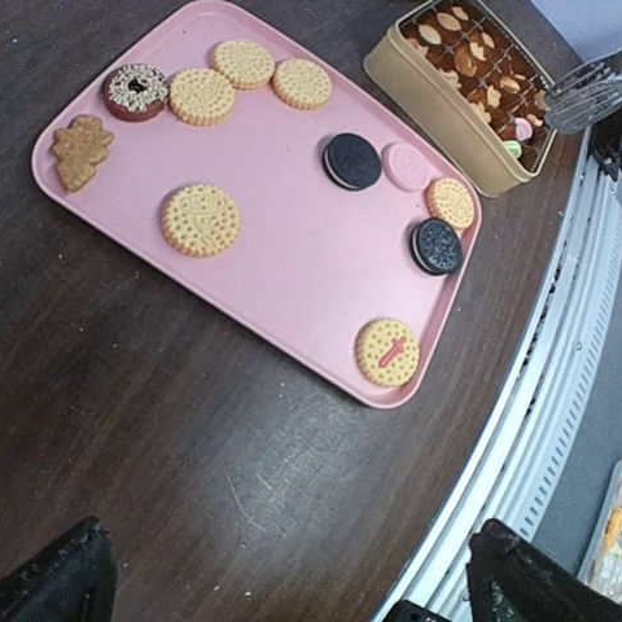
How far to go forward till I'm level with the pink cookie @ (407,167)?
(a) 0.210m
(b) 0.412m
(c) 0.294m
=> c
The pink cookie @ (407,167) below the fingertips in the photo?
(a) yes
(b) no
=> b
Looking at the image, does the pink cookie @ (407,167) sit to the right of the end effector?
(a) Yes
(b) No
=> a
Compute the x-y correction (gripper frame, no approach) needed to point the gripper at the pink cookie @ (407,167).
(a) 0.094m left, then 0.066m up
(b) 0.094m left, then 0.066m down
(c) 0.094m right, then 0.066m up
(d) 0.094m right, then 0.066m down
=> c
